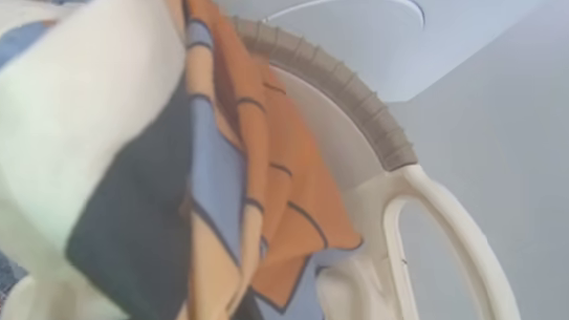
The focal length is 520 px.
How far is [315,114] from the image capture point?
0.185 meters

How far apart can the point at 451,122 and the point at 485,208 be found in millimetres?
62

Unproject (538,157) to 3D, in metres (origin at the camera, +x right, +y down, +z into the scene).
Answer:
(0.175, -0.001, 0.383)

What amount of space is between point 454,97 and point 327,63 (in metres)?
0.223

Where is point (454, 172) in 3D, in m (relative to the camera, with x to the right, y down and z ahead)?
(0.110, 0.009, 0.354)

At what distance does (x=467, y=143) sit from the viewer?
1.200 feet

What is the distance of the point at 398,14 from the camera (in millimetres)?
241

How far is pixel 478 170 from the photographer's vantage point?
36.1 centimetres

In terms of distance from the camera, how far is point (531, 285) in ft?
1.125

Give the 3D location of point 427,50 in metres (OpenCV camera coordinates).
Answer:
(0.075, -0.058, 0.292)

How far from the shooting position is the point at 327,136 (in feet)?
0.610

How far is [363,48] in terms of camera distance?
0.265m

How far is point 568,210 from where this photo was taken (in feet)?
1.229

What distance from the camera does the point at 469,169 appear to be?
0.359m
